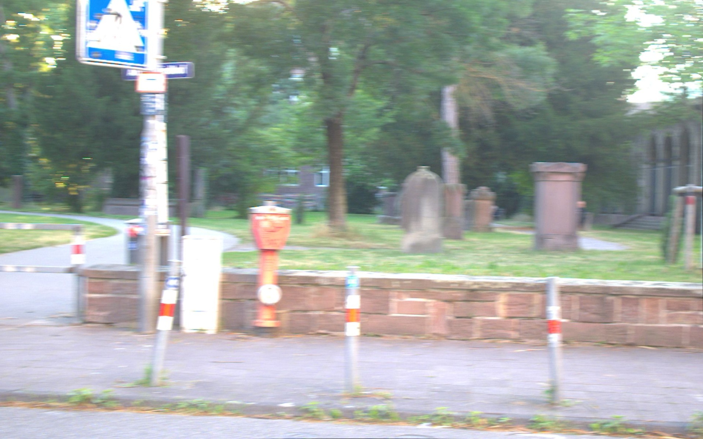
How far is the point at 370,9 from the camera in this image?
26.6m

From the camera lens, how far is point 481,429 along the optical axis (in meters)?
8.73

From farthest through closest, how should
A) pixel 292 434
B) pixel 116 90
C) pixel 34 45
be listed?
pixel 34 45, pixel 116 90, pixel 292 434

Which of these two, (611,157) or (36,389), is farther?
(611,157)

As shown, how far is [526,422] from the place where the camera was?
352 inches

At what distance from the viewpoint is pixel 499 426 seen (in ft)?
29.1

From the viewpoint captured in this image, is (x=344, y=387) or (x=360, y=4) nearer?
(x=344, y=387)

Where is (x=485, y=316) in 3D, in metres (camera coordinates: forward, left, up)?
(12.11, -1.31, -0.98)

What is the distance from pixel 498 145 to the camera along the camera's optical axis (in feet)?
166

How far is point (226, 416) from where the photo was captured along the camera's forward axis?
895 centimetres

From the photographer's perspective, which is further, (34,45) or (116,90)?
(34,45)

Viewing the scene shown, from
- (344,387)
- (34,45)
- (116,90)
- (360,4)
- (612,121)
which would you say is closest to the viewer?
(344,387)

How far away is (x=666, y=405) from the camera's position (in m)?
9.60

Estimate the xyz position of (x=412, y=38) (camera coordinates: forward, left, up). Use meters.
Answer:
(32.17, -1.63, 4.49)

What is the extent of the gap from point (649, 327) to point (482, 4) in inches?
647

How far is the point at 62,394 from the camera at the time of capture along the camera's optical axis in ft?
30.7

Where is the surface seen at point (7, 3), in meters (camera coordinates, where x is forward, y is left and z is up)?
(74.25, 20.21, 12.43)

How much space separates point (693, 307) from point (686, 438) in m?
3.51

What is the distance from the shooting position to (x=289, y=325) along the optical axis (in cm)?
1233

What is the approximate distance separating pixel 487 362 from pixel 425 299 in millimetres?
1170

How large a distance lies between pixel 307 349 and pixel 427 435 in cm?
316

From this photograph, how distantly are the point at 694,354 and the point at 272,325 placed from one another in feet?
13.2

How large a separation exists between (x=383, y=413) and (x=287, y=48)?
19636 millimetres
